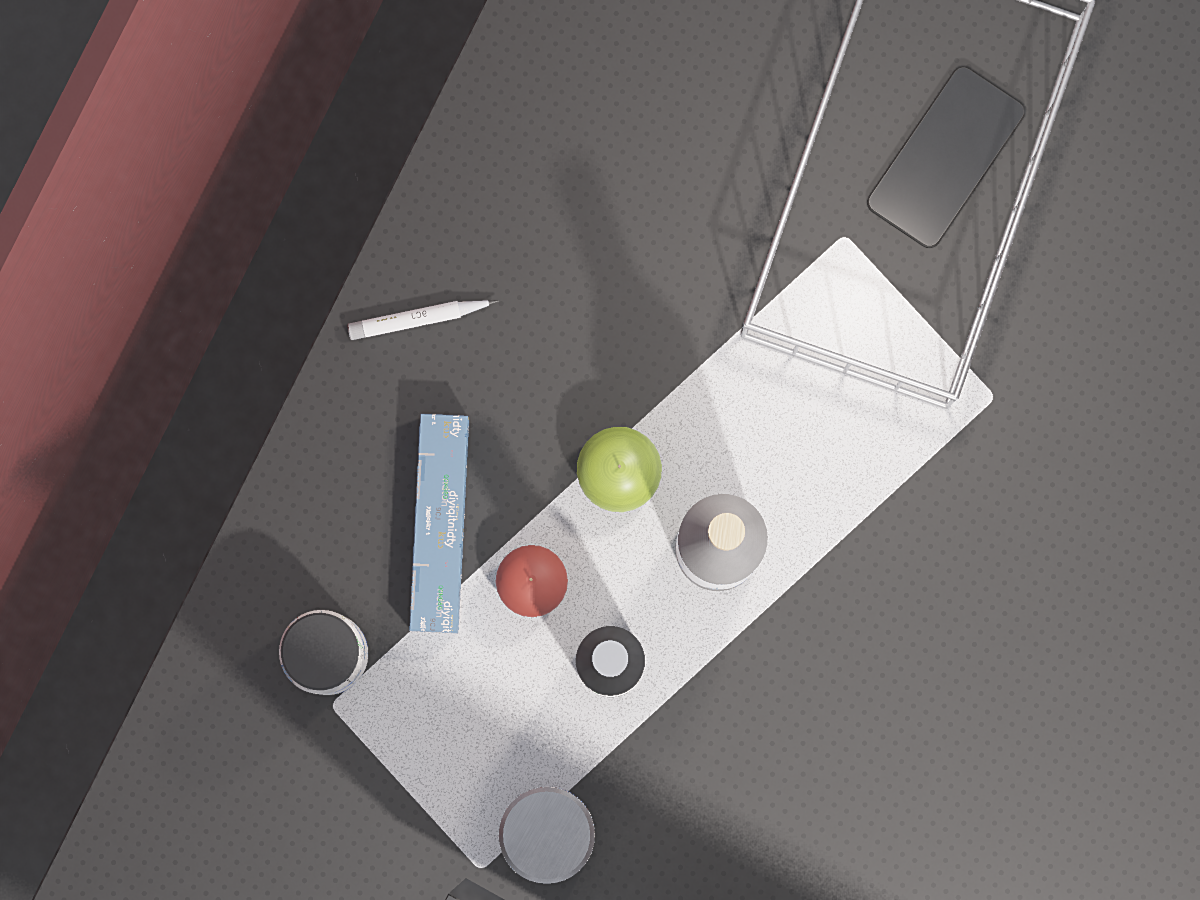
(1) what is distance of the marker @ (414, 318) to the camera
In m, please. Leave out the unit.
Solution: 3.63
(2) For this image, determine the depth of the can @ (546, 835). In m, please. Leave out the unit.
Solution: 3.58
(3) Not the pixel distance, the real one: how far is the marker @ (414, 318) from the box @ (439, 523), in m? Leave out the unit.
Solution: 0.19
(4) Find the distance between the point at (1074, 16) and the camera. In m, please. Leave out the unit.
Solution: 3.66
(5) distance camera the box @ (439, 523)
In m, please. Leave out the unit.
Solution: 3.59
